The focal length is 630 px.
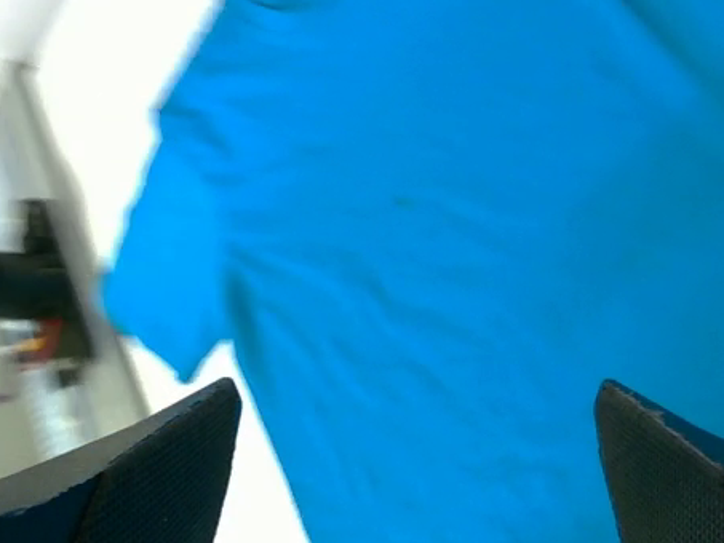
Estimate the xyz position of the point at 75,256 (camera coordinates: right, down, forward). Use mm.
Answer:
(-276, -14, 637)

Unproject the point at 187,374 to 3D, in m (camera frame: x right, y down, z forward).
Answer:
(-0.136, 0.082, 0.503)

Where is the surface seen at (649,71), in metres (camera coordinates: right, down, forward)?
(0.142, -0.099, 0.302)

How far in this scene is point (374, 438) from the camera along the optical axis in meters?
0.377

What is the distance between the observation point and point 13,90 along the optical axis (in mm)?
790

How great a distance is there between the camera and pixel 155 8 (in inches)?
24.62

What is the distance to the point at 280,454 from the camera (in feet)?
1.396

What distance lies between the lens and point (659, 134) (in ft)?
0.968

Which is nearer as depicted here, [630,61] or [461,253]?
[630,61]

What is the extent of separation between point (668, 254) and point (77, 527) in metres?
0.274

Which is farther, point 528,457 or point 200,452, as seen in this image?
point 528,457

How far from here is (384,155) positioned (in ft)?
1.343

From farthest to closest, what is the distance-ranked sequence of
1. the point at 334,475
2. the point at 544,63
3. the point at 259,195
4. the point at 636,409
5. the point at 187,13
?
1. the point at 187,13
2. the point at 259,195
3. the point at 334,475
4. the point at 544,63
5. the point at 636,409

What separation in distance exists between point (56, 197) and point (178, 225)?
229mm

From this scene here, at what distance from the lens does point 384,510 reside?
0.364 m

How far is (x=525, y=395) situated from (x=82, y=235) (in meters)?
0.501

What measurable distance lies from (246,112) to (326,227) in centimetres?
13.5

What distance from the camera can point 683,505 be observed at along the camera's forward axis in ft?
0.305

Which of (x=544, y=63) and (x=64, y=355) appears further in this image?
(x=64, y=355)

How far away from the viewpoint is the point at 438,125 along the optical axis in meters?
0.385

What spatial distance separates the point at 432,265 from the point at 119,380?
331 mm

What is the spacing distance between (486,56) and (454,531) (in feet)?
0.892

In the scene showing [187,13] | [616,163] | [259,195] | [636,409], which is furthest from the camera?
[187,13]
